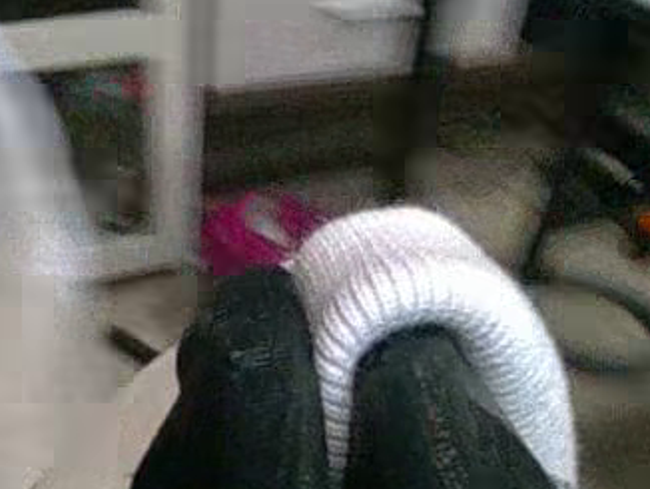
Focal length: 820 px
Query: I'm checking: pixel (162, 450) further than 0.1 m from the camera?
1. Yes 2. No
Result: 2. No
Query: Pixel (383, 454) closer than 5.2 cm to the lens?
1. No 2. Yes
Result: 1. No
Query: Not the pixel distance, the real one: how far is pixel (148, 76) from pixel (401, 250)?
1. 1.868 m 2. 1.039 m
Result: 2. 1.039 m
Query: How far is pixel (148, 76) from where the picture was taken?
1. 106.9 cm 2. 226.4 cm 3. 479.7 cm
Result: 1. 106.9 cm
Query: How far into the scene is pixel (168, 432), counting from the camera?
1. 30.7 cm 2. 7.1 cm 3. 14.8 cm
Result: 2. 7.1 cm
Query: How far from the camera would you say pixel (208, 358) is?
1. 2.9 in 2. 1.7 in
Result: 1. 2.9 in
